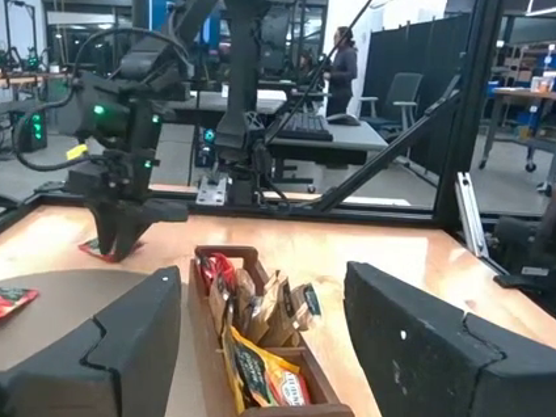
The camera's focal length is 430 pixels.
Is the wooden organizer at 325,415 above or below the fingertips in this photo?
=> below
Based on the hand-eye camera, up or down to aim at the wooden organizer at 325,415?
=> down
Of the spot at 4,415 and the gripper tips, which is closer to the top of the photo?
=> the gripper tips
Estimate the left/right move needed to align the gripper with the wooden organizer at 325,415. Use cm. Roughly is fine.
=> right 5
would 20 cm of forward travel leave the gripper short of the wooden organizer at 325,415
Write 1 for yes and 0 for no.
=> 0
